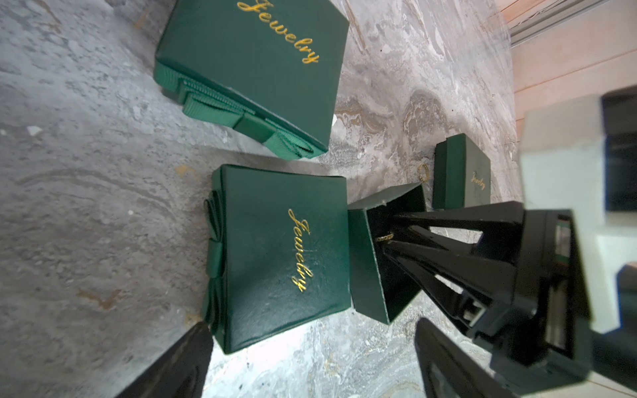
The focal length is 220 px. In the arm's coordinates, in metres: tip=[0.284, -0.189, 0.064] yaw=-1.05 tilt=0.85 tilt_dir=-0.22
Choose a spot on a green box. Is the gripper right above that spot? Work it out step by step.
Green box: pixel (264, 296)
Where the gripper would land: (280, 311)
Offset right in the picture ≈ -0.010 m
Offset up in the picture ≈ 0.009 m
Picture right, in the arm's axes = (cos(yaw), sin(yaw)) = (cos(-1.05), sin(-1.05)) = (0.498, -0.867)
Picture up, in the arm's axes = (-sin(yaw), cos(yaw)) = (0.867, 0.498)
Move = offset right · picture right + offset up · picture up = -0.010 · (0.498, -0.867) + 0.009 · (0.867, 0.498) = (0.003, 0.013) m
Goal = tip + move = (0.284, -0.189) + (0.003, 0.013) = (0.287, -0.176) m
Distance to move = √(0.003² + 0.013²) = 0.013 m
Lined up (within 0.02 m)? 0.013 < 0.02, so yes
